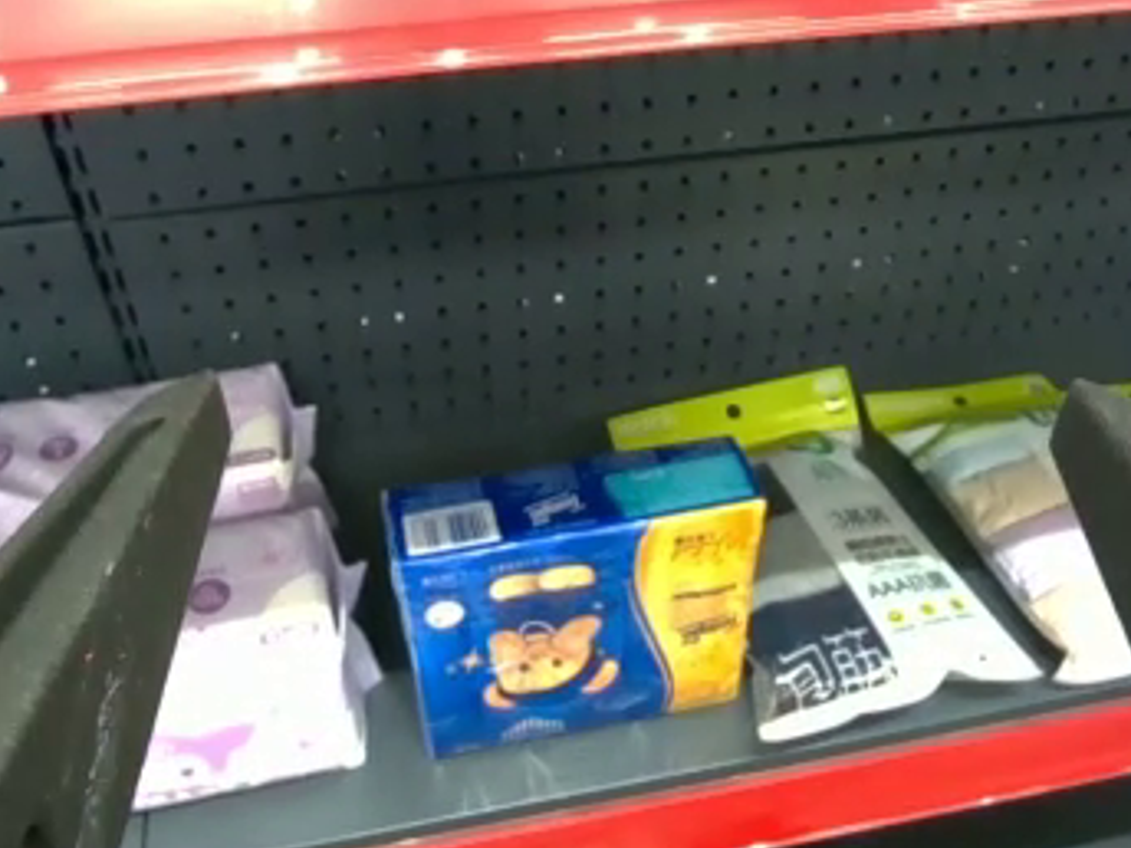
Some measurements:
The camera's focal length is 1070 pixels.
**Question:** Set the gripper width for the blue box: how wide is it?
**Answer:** 16.0 centimeters.

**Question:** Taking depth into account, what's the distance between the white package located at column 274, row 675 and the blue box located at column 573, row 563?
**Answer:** 14.4 centimeters.

